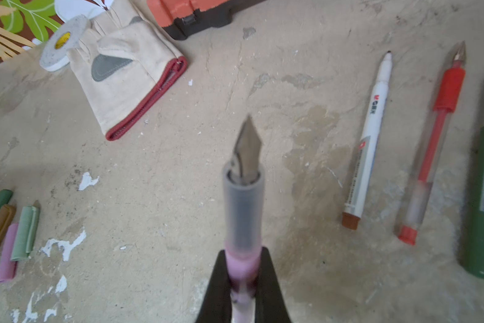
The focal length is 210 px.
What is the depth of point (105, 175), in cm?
23.7
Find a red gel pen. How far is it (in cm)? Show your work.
Pixel: (434, 153)
Opposite edges: (402, 241), (461, 42)
Apparent size = sqrt((461 - 402)**2 + (241 - 42)**2) = 208 px
Actual size ~ 13.9 cm
Distance = focal length * actual size / apparent size = 210 * 13.9 / 208 = 14.0 cm
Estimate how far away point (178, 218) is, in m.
0.183
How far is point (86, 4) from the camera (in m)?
0.435
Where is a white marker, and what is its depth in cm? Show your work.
Pixel: (368, 140)
Opposite edges: (349, 228), (390, 51)
Apparent size = sqrt((390 - 349)**2 + (228 - 51)**2) = 182 px
Actual size ~ 13.1 cm
Distance = focal length * actual size / apparent size = 210 * 13.1 / 182 = 15.1 cm
